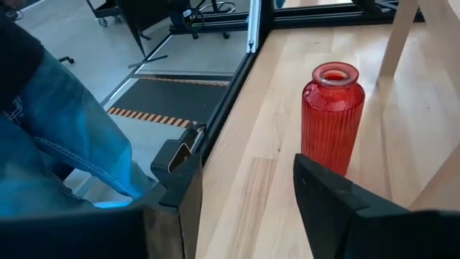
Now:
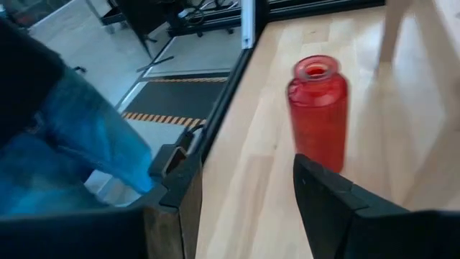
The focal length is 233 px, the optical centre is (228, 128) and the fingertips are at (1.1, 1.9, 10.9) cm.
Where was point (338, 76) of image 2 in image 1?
[356, 83]
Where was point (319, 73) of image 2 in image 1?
[337, 79]
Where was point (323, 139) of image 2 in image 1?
[332, 144]
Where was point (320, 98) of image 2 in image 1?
[336, 104]
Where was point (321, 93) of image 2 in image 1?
[337, 98]
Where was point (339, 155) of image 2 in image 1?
[346, 160]
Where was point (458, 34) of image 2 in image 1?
out of view
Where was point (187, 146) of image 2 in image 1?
[191, 143]
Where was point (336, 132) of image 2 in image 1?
[346, 137]
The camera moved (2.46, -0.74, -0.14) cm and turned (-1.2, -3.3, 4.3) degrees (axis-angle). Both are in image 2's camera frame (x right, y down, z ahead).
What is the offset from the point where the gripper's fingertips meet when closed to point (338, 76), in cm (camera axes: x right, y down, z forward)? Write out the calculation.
Same point in image 1: (356, 83)
Lens distortion: small
Without the rotation = (356, 83) rotated by (1.2, 3.3, -4.3) degrees = (371, 66)
Disparity in x = 371 - 338 = 33 px
Pixels from centre = 371 - 228 = 143 px
Depth = (focal length · move right - pixels from centre · move ahead) / disparity = (233 · 2.46 - 143 · (-0.14)) / 33 = (573.18 - (-20.02)) / 33 = 593.2 / 33 = 18.0 cm
Right of the camera = (x - centre x) · depth / focal length = (338 - 228) · 18.0 / 233 = 8.5 cm
Down from the camera = (y - centre y) · depth / focal length = (76 - 128) · 18.0 / 233 = -4.0 cm
From the fingertips = (right, down, depth) - fingertips = (8.5, -4.0, 18.0) - (1.1, 1.9, 10.9) = (7.4, -5.9, 7.1) cm
If I closed now, would that point be between the fingertips? no
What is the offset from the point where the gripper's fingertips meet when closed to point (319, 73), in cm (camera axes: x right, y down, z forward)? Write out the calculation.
Same point in image 1: (337, 79)
Lens distortion: small
Without the rotation = (337, 79) rotated by (1.2, 3.3, -4.3) degrees = (350, 64)
Disparity in x = 350 - 319 = 31 px
Pixels from centre = 350 - 228 = 122 px
Depth = (focal length · move right - pixels from centre · move ahead) / disparity = (233 · 2.46 - 122 · (-0.14)) / 31 = (573.18 - (-17.08)) / 31 = 590.26 / 31 = 19.0 cm
Right of the camera = (x - centre x) · depth / focal length = (319 - 228) · 19.0 / 233 = 7.4 cm
Down from the camera = (y - centre y) · depth / focal length = (73 - 128) · 19.0 / 233 = -4.5 cm
From the fingertips = (right, down, depth) - fingertips = (7.4, -4.5, 19.0) - (1.1, 1.9, 10.9) = (6.3, -6.4, 8.1) cm
If I closed now, would that point be between the fingertips? no
